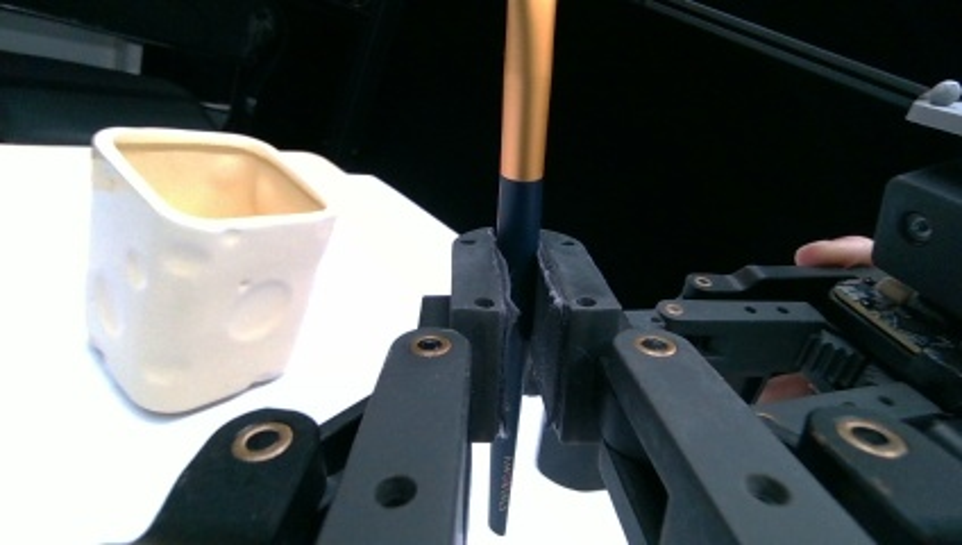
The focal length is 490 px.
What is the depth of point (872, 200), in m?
0.853
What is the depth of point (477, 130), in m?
1.221
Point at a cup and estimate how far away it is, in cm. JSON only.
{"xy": [212, 223], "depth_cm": 18.2}
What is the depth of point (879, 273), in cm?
15.1
